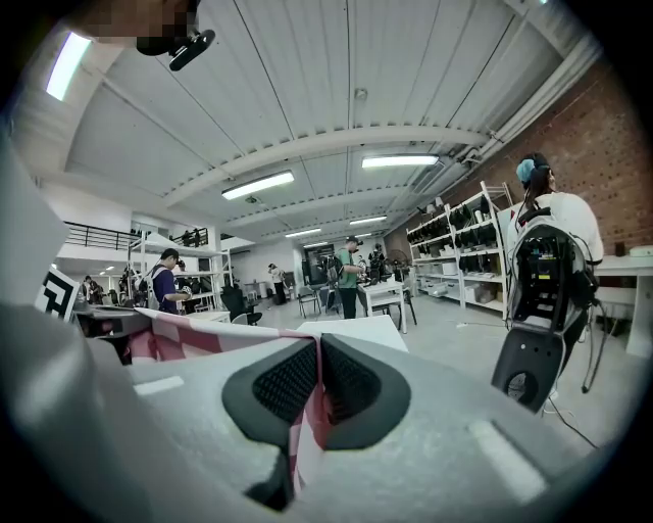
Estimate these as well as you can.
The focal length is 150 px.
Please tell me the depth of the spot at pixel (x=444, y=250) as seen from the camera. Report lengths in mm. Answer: About 2725 millimeters.
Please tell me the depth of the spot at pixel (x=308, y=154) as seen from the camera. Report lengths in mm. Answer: About 2029 millimeters.
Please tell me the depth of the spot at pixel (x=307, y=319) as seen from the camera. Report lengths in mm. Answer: About 3599 millimeters.
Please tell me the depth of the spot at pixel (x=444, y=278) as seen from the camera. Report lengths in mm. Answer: About 2933 millimeters.
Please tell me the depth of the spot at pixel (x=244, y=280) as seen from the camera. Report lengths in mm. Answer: About 4991 millimeters.
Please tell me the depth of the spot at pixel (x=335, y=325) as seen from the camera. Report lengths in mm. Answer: About 1078 millimeters.
